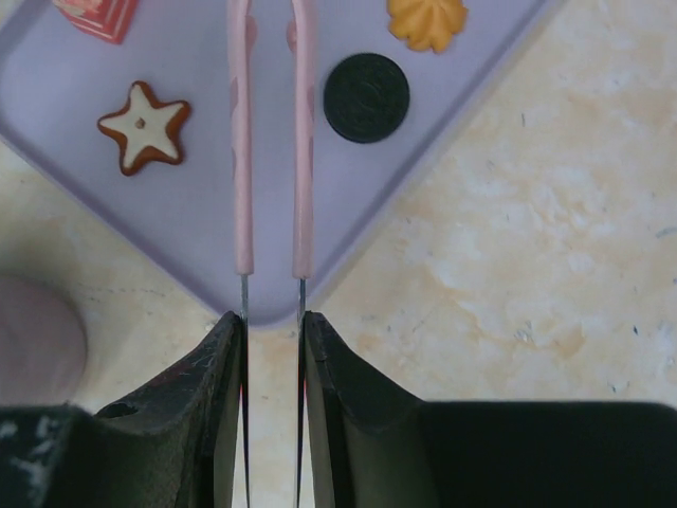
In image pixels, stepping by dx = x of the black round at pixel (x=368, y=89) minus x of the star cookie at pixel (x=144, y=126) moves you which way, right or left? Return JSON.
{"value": "right"}
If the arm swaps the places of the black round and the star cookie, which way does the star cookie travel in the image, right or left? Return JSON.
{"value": "right"}
